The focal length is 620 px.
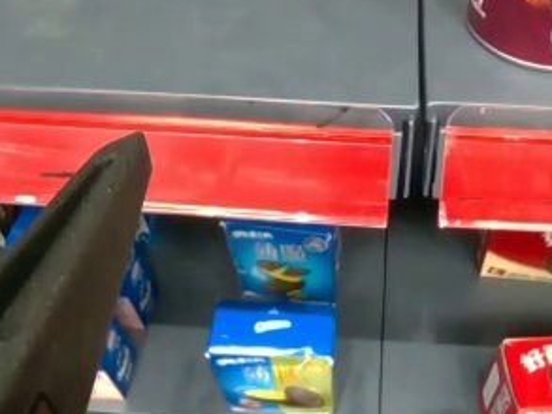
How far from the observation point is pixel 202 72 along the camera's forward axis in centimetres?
24.8

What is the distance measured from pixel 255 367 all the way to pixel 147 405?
13.9 cm

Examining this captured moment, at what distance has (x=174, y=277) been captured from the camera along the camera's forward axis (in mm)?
657

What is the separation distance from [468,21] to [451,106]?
0.053m

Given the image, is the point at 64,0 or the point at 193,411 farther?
the point at 193,411

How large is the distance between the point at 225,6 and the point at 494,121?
0.131 m

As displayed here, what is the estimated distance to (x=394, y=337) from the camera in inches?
23.80

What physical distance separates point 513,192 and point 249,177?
0.331 ft

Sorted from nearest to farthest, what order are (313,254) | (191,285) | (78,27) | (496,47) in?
1. (496,47)
2. (78,27)
3. (313,254)
4. (191,285)

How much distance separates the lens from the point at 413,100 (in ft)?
0.741

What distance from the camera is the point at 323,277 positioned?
581 millimetres

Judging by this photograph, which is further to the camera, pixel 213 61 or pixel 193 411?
pixel 193 411

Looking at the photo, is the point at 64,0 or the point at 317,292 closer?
the point at 64,0

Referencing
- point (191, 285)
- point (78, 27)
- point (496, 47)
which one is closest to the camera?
point (496, 47)

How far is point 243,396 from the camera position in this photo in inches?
21.36

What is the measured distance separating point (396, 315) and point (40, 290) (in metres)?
0.558

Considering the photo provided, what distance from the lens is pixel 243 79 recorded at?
24.4 centimetres

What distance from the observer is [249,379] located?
1.690 ft

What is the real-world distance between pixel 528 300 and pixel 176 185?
0.471 metres

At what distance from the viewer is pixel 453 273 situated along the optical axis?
63.2cm

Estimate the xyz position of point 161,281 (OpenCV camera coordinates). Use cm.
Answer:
(-11.6, 7.6, 65.6)

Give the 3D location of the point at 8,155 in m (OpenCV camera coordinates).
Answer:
(-0.105, -0.021, 0.257)

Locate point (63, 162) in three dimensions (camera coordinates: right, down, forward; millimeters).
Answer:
(-84, -18, 255)
